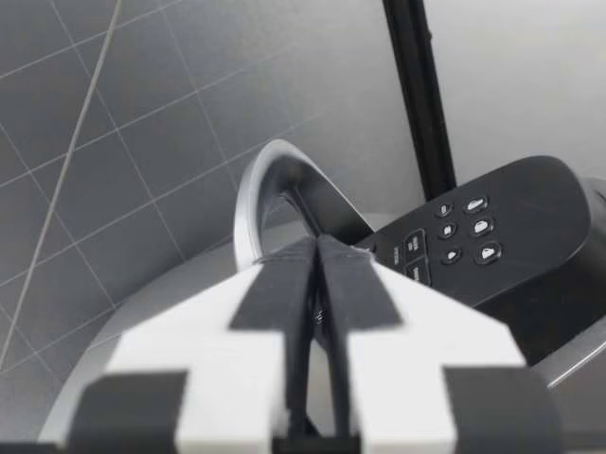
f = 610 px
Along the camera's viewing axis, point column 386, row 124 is 0.427 meters out.
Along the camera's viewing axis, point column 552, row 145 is 0.502 meters out.
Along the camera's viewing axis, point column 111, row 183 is 0.333 meters out.
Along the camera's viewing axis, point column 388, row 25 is 0.402 meters out.
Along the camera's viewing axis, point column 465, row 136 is 0.445 meters out.
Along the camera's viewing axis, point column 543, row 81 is 0.467 meters out.
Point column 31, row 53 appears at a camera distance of 0.291 meters.
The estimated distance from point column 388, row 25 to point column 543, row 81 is 0.144 meters.
